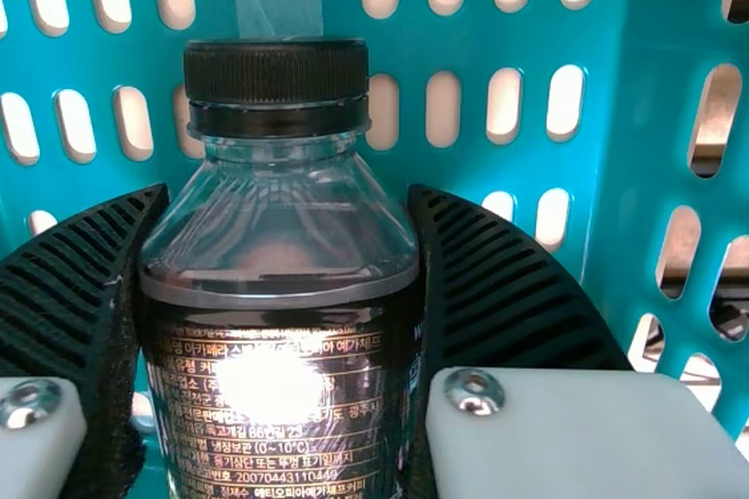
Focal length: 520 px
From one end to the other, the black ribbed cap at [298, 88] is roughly 3.7 centimeters.
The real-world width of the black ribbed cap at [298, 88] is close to 1.8 centimeters.
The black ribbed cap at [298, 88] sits 9.9 centimeters from the camera.
